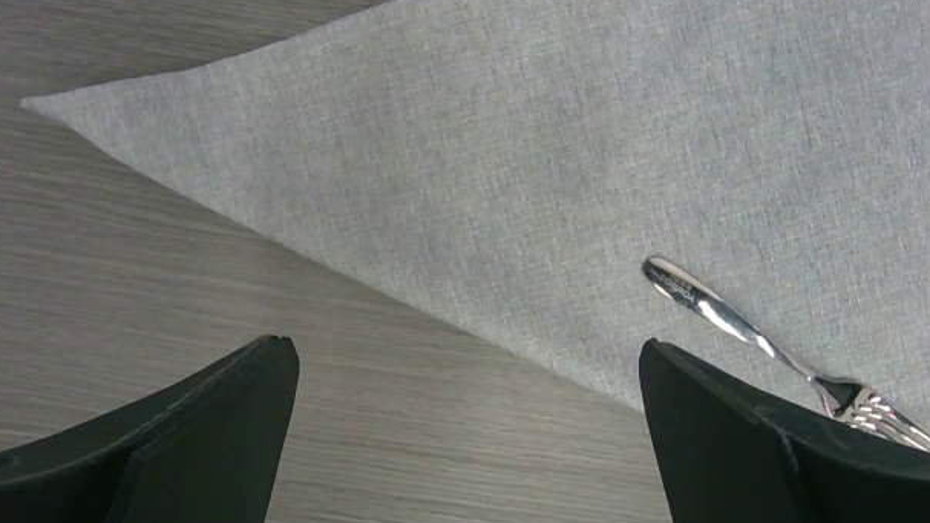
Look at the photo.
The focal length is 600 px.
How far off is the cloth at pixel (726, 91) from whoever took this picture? Roughly 27.4 centimetres
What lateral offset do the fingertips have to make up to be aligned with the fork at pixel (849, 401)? 18.3 centimetres to the right
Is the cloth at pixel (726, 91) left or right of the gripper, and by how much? 11.7 centimetres to the right
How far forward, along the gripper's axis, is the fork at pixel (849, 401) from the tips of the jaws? Roughly 5.6 centimetres
